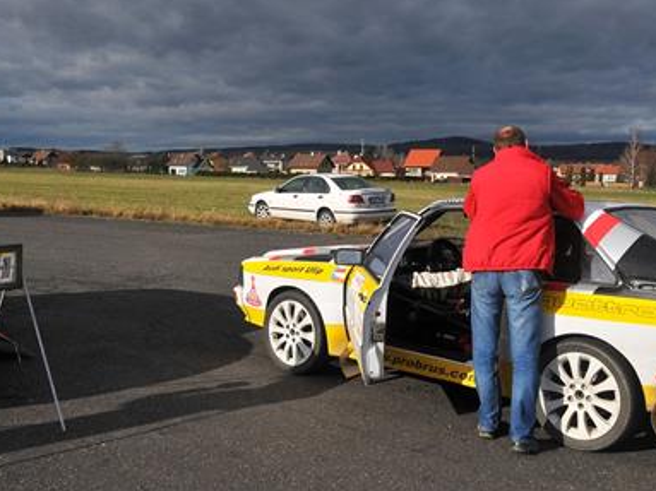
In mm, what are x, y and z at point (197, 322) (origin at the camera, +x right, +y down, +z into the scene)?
(-1367, 805, 7473)

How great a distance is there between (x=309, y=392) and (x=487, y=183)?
82.0 inches

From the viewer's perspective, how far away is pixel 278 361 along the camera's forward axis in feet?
19.2

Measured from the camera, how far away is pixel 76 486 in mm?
3617

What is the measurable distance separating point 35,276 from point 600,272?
27.0 ft

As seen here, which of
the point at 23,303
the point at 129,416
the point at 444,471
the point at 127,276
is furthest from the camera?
the point at 127,276

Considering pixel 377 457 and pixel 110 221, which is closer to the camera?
pixel 377 457

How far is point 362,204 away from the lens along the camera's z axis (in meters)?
18.8

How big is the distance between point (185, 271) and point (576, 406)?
7.59 metres

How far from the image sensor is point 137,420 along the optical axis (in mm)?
4584

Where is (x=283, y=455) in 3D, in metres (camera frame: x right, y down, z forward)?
(-0.25, 1.18, 4.06)

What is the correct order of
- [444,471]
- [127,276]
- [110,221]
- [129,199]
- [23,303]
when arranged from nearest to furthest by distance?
1. [444,471]
2. [23,303]
3. [127,276]
4. [110,221]
5. [129,199]

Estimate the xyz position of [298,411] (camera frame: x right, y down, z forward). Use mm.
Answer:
(-197, 1112, 4821)

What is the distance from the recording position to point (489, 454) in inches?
162

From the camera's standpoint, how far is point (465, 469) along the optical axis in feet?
12.8

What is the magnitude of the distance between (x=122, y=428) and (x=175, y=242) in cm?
1082

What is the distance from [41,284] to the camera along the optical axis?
371 inches

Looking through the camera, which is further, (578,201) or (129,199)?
(129,199)

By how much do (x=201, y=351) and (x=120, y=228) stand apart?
12.4 m

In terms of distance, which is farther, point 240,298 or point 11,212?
point 11,212

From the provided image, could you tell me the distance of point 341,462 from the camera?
3.97 metres

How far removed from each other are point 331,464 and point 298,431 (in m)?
0.53

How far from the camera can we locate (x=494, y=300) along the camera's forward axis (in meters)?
4.21
